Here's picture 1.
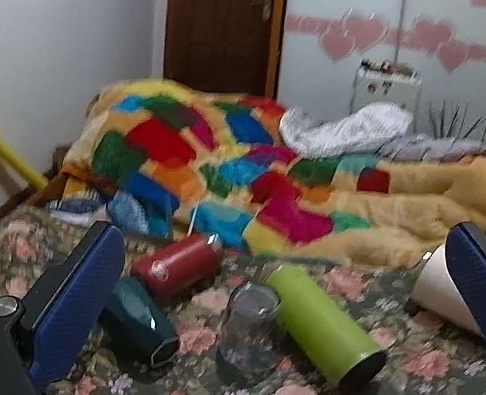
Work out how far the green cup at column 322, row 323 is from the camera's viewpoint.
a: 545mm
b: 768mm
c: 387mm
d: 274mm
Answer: c: 387mm
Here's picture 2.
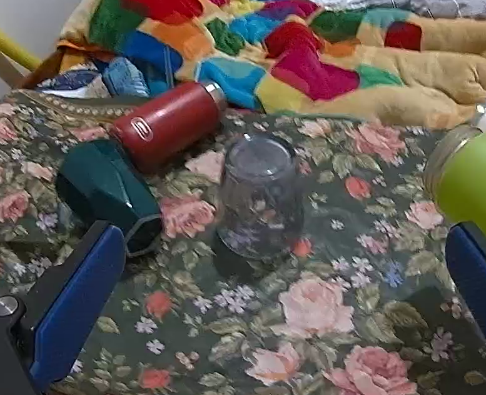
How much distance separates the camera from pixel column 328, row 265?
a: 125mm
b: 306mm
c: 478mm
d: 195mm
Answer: b: 306mm
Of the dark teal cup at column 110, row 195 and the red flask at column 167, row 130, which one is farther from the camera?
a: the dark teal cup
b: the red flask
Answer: b: the red flask
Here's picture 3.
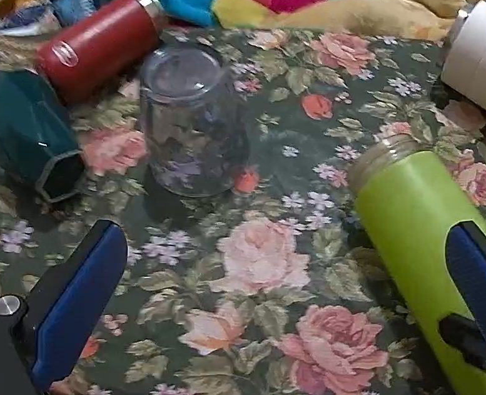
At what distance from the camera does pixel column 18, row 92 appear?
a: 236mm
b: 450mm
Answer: a: 236mm
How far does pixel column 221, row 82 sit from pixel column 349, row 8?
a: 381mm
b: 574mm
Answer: a: 381mm
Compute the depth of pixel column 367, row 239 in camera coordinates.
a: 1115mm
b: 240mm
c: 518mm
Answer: b: 240mm
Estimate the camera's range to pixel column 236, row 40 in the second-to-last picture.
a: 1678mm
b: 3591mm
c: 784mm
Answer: c: 784mm
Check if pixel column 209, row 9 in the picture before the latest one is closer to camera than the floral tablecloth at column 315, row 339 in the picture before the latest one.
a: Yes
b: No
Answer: b: No
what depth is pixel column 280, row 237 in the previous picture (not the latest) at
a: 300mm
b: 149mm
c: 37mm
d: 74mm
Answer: a: 300mm
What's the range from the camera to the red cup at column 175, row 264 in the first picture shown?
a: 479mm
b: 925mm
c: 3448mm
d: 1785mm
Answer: a: 479mm
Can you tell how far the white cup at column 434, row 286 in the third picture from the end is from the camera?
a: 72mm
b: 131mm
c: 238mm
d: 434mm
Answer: d: 434mm
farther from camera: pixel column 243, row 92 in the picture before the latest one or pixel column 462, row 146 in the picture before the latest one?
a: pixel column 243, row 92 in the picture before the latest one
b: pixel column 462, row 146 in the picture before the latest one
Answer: a: pixel column 243, row 92 in the picture before the latest one
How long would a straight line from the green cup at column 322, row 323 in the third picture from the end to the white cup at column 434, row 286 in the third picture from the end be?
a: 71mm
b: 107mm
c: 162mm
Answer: c: 162mm
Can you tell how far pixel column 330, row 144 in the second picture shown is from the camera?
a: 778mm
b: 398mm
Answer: b: 398mm
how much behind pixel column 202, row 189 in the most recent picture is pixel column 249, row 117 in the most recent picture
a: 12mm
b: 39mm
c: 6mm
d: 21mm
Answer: b: 39mm
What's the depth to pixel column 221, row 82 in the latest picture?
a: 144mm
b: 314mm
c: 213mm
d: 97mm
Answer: c: 213mm
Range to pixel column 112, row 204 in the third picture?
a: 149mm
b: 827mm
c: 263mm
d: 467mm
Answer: c: 263mm
